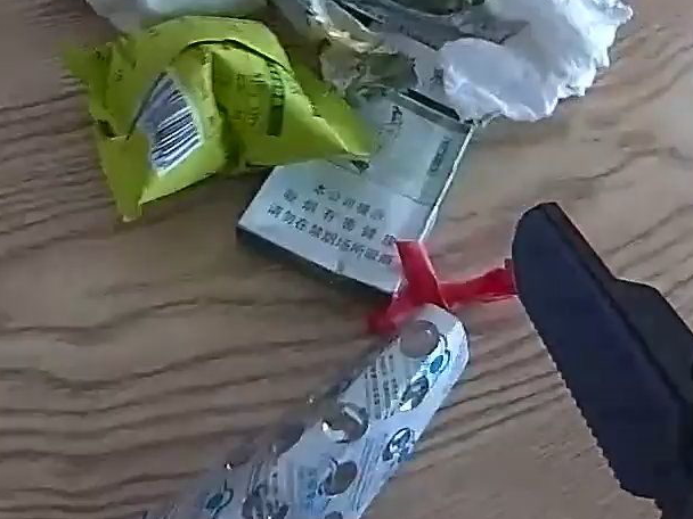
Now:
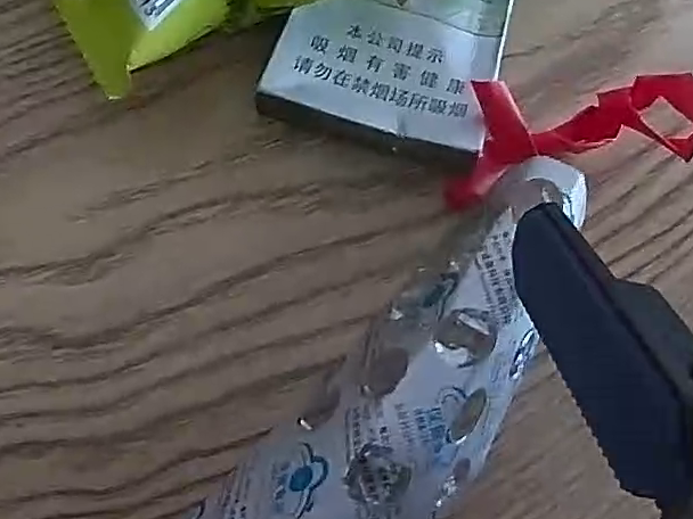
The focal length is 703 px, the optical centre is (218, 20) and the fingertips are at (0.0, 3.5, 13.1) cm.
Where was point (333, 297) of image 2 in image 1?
[269, 382]
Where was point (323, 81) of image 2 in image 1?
[287, 224]
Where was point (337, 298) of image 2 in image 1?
[272, 383]
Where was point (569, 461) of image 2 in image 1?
out of view
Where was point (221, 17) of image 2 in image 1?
[218, 166]
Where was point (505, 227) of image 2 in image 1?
[391, 351]
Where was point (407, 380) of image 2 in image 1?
[298, 445]
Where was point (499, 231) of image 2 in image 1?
[387, 354]
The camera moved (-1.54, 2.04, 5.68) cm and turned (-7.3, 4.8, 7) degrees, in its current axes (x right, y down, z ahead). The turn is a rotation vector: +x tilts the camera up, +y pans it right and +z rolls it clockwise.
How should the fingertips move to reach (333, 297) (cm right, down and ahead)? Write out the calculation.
In image 1: (269, 382)
Lens distortion: large, but it has little effect on this depth
Without the rotation = (269, 382) rotated by (7.3, -4.8, -7) degrees = (245, 269)
Parallax in x = 245 − 333 = -88 px
Pixels from centre = 245 − 218 = 27 px
Depth = (focal length × move right − pixels from centre × move ahead) / parallax = (703 × (-1.54) − 27 × 5.68) / (-88) = (-1082.62 − 153.36) / (-88) = -1235.98 / (-88) = 14.0 cm
Right of the camera ≈ 2.4 cm
Down from the camera ≈ 5.9 cm
From the fingertips = (right, down, depth) − fingertips = (2.4, 5.9, 14.0) − (0.0, 3.5, 13.1) = (2.4, 2.4, 0.9) cm
Between the fingers? no
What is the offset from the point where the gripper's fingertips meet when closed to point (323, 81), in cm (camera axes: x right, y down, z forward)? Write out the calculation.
In image 1: (287, 224)
Lens distortion: small
Without the rotation = (287, 224) rotated by (7.3, -4.8, -7) degrees = (245, 123)
Parallax in x = 245 − 323 = -78 px
Pixels from centre = 245 − 218 = 27 px
Depth = (focal length × move right − pixels from centre × move ahead) / parallax = (703 × (-1.54) − 27 × 5.68) / (-78) = (-1082.62 − 153.36) / (-78) = -1235.98 / (-78) = 15.8 cm
Right of the camera = (x − centre x) × depth / focal length = (323 − 218) × 15.8 / 703 = 2.4 cm
Down from the camera = (y − centre y) × depth / focal length = (81 − 20) × 15.8 / 703 = 1.4 cm
From the fingertips = (right, down, depth) − fingertips = (2.4, 1.4, 15.8) − (0.0, 3.5, 13.1) = (2.4, -2.1, 2.7) cm
Between the fingers? no
